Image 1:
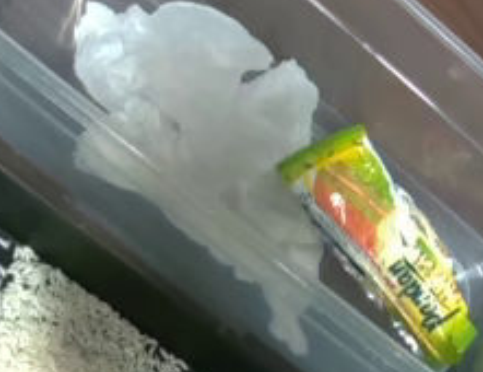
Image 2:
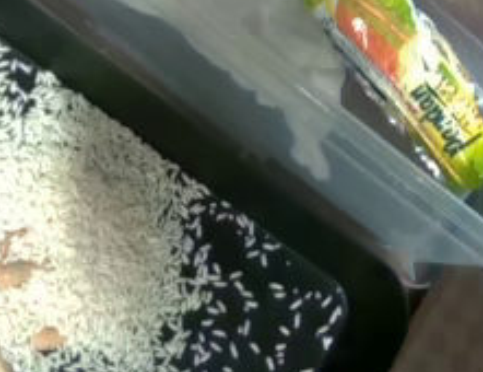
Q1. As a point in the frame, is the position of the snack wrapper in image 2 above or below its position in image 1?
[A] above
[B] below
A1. A

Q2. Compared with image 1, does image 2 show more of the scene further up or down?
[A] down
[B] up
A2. A

